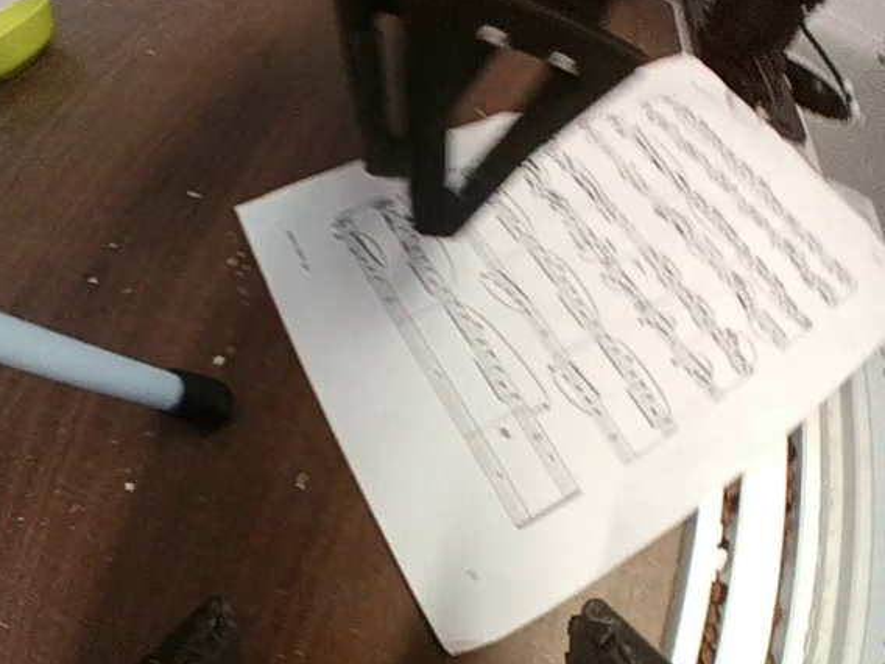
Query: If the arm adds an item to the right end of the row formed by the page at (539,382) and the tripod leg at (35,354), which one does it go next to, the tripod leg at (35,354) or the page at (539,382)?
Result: the page
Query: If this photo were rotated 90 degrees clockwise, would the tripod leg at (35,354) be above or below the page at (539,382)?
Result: above
